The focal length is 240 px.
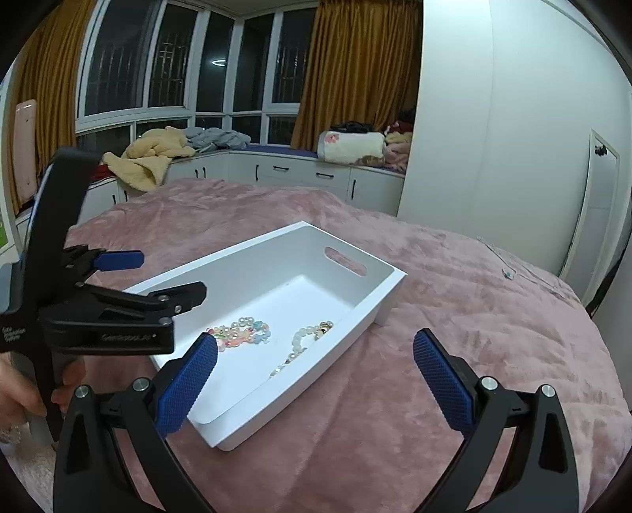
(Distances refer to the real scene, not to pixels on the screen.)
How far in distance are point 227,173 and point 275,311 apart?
6.221 ft

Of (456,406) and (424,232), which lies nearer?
(456,406)

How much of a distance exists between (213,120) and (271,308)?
2697 mm

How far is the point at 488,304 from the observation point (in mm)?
408

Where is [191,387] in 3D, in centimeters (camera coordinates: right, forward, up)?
(-5.2, 8.1, -5.2)

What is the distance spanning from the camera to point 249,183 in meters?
1.877

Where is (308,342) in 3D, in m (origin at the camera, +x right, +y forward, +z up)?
(-0.010, 0.309, -0.105)

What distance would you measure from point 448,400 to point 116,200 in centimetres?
159.9

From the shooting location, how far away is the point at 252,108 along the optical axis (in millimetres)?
2206

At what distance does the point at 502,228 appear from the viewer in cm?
104.8

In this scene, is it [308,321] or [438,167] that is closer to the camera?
[308,321]

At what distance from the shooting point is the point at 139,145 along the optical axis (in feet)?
3.635

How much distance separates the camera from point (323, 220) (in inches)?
24.69

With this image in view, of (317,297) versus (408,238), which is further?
(408,238)

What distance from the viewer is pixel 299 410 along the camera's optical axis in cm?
22.6

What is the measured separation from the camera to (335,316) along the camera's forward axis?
0.358 meters

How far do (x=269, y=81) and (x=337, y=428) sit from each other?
2.718 m

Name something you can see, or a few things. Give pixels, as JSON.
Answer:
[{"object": "thin chain", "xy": [510, 270]}]
